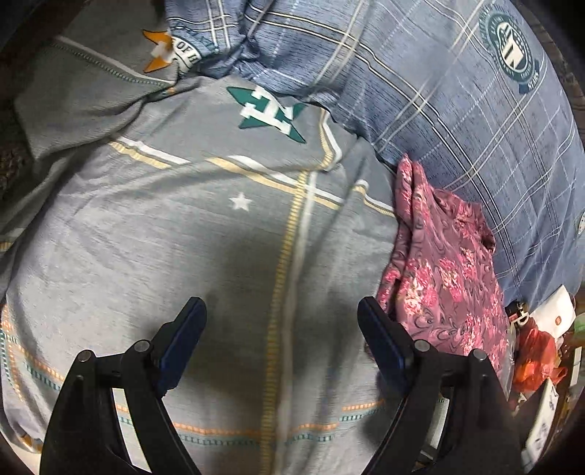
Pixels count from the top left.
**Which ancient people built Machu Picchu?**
The Inca built Machu Picchu.

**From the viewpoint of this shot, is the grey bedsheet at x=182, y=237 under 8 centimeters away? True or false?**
false

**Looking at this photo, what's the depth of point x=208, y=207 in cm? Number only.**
15.7

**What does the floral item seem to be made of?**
Soft woven fabric

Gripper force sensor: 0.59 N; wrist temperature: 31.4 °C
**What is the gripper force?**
The gripper force is 0.59 N.

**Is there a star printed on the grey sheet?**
Yes, there is a small white star on it.

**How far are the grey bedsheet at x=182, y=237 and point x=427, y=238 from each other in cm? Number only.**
23.1

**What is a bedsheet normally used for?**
Covering a mattress

